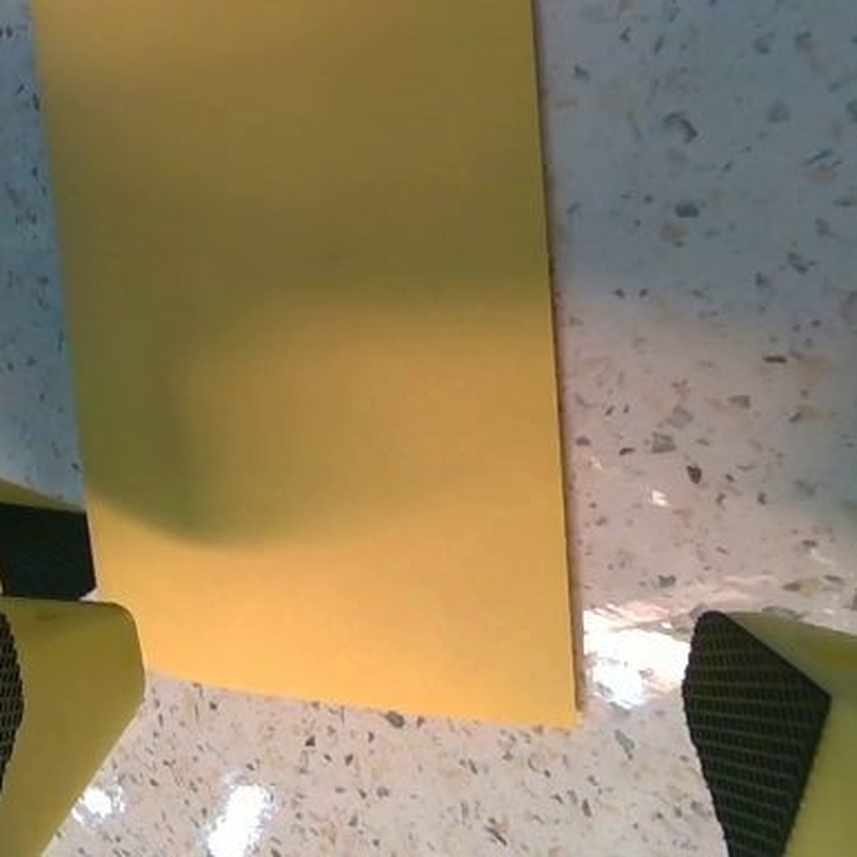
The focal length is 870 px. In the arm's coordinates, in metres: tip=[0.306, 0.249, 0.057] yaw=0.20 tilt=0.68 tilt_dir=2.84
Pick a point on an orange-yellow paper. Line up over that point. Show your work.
Orange-yellow paper: at (283, 3)
Going straight down, the gripper lands at: (536, 519)
Offset right in the image ≈ -0.046 m
Offset up in the image ≈ 0.081 m
Image right, in the arm's axes = (cos(yaw), sin(yaw)) = (cos(0.20), sin(0.20)) = (0.980, 0.199)
Image up, in the arm's axes = (-sin(yaw), cos(yaw)) = (-0.199, 0.980)
Move = offset right × image right + offset up × image up = -0.046 × (0.980, 0.199) + 0.081 × (-0.199, 0.980) = (-0.061, 0.070) m
New position = tip + move = (0.306, 0.249) + (-0.061, 0.070) = (0.245, 0.319) m
Length of the move = √((-0.061)² + 0.070²) = 0.093 m
Lined up already (within 0.02 m)? 0.093 ≥ 0.02, so no
